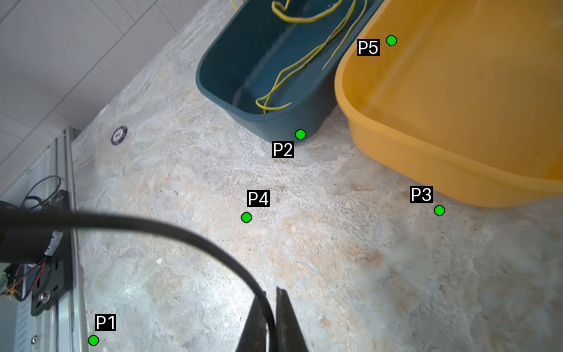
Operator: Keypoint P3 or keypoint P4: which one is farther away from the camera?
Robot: That's keypoint P4.
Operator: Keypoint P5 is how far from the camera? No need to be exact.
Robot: It's about 0.19 m away.
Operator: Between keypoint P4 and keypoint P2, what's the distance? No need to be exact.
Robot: I'd say 0.10 m.
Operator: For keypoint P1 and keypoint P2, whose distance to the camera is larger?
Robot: It's keypoint P1.
